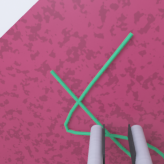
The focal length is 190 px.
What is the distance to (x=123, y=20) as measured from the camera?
0.483 feet

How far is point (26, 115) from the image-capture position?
0.197 meters

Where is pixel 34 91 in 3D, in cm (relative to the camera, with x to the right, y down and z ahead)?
(-4.6, 0.9, 18.5)

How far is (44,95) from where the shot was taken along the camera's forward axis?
185mm

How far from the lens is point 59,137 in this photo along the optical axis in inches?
7.91

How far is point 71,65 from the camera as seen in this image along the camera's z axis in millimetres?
169

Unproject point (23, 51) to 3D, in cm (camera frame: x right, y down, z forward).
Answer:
(-5.2, -2.7, 17.2)

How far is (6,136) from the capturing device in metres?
0.212

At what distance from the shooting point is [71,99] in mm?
181

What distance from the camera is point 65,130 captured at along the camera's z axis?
7.71 inches

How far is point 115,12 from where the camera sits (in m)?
0.146

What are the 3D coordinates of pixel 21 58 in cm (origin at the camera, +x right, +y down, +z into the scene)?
(-5.4, -2.1, 17.5)
